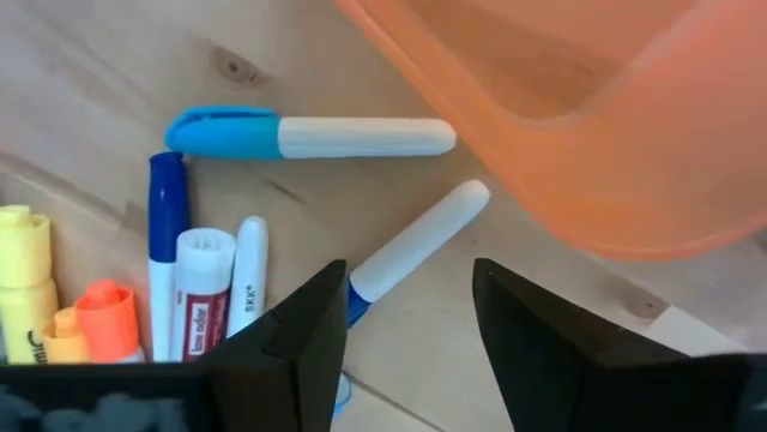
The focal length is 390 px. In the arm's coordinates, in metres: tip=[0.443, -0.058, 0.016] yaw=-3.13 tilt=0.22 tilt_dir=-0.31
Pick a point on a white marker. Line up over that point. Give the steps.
White marker: pixel (414, 245)
Spot straight below the gripper: (425, 262)
Offset right in the picture ≈ -0.004 m
Offset up in the picture ≈ 0.005 m
Picture right, in the arm's axes = (cos(yaw), sin(yaw)) = (cos(-3.13), sin(-3.13)) = (-1.000, -0.012)
Picture up, in the arm's axes = (-sin(yaw), cos(yaw)) = (0.012, -1.000)
Move = offset right * picture right + offset up * picture up = -0.004 * (-1.000, -0.012) + 0.005 * (0.012, -1.000) = (0.004, -0.005) m
Target = tip + move = (0.443, -0.058) + (0.004, -0.005) = (0.447, -0.063) m
Length of the move = sqrt(0.004^2 + (-0.005)^2) = 0.006 m
Lined up to begin with (within 0.02 m)? 0.006 < 0.02, so yes
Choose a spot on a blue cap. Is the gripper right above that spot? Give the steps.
Blue cap: pixel (230, 135)
Spot straight below the gripper: (425, 262)
Offset right in the picture ≈ -0.058 m
Offset up in the picture ≈ 0.039 m
Picture right, in the arm's axes = (cos(yaw), sin(yaw)) = (cos(-3.13), sin(-3.13)) = (-1.000, -0.012)
Picture up, in the arm's axes = (-sin(yaw), cos(yaw)) = (0.012, -1.000)
Move = offset right * picture right + offset up * picture up = -0.058 * (-1.000, -0.012) + 0.039 * (0.012, -1.000) = (0.058, -0.038) m
Target = tip + move = (0.443, -0.058) + (0.058, -0.038) = (0.501, -0.096) m
Length of the move = sqrt(0.058^2 + (-0.038)^2) = 0.069 m
Lined up (within 0.02 m)? 0.069 >= 0.02, so no
